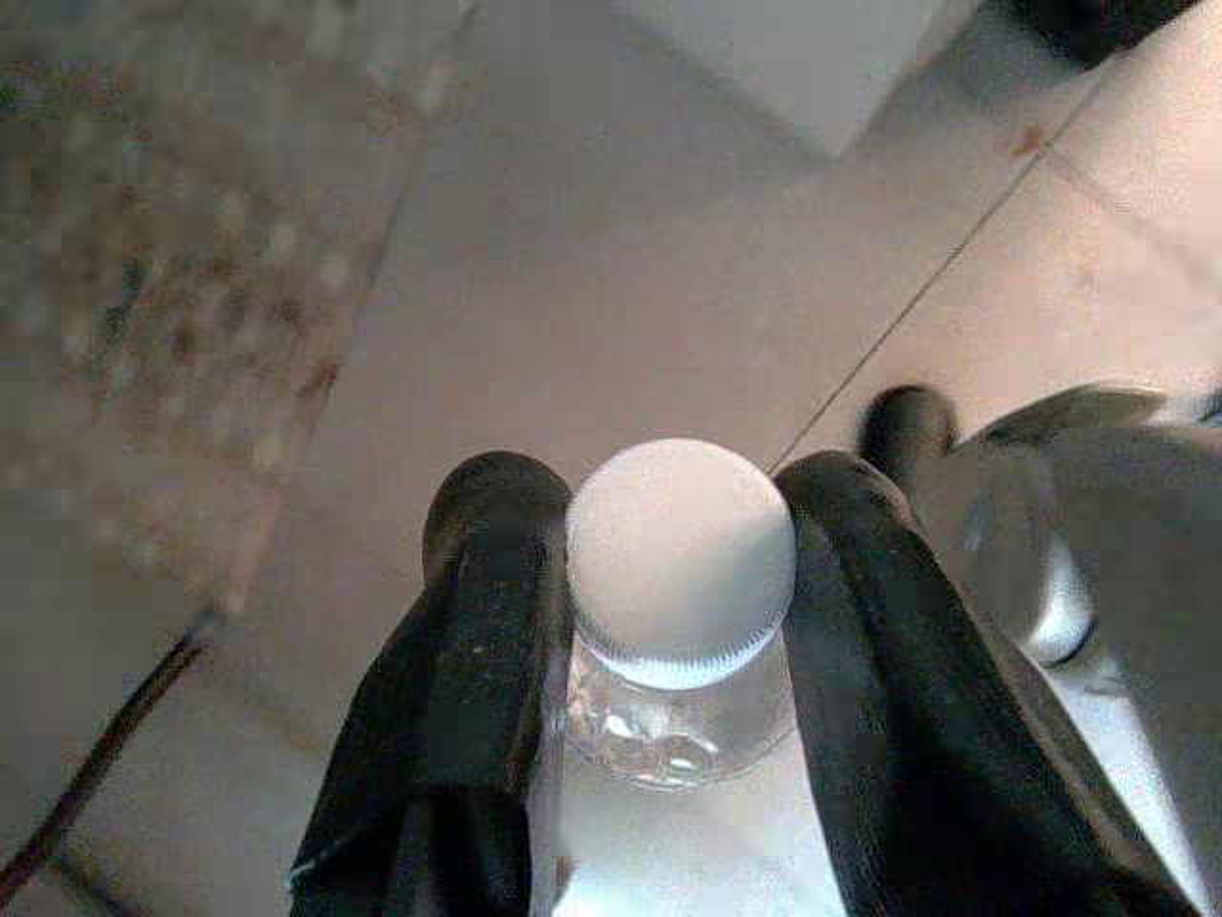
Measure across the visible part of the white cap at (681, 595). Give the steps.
True span ≈ 2.9 cm
Opposite edges: (681, 440), (681, 688)
Apparent span = 688 − 440 = 248 px
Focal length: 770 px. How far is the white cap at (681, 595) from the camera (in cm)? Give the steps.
Depth = focal length × true span / apparent span = 770 × 2.9 / 248 = 9.0 cm
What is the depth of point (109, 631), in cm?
81.1
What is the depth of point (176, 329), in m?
0.707
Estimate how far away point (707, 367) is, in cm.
60.1
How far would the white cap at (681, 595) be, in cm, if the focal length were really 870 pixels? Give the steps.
Depth = focal length × true span / apparent span = 870 × 2.9 / 248 = 10.2 cm
